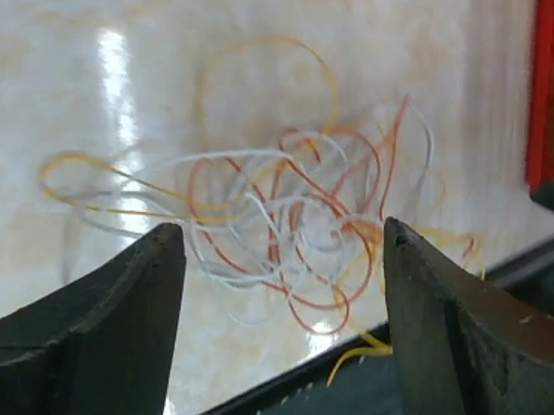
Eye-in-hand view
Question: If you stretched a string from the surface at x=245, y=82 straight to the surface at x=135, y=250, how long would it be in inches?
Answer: 9.5in

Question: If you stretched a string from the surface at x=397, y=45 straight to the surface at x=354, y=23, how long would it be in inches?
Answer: 1.9in

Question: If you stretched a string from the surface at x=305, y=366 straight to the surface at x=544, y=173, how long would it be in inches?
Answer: 11.6in

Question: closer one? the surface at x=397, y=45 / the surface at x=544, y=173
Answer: The surface at x=397, y=45

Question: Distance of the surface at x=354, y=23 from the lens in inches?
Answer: 15.4in

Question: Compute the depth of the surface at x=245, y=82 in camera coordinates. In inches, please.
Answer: 13.7in

